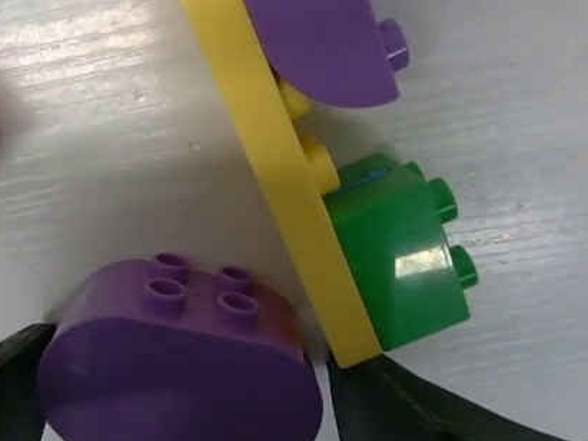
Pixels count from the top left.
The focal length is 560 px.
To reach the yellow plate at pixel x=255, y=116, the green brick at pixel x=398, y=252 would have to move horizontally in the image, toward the left.
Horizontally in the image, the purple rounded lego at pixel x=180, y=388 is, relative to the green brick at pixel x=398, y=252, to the left.
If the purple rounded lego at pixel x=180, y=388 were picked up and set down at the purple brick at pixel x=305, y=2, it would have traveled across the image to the right.
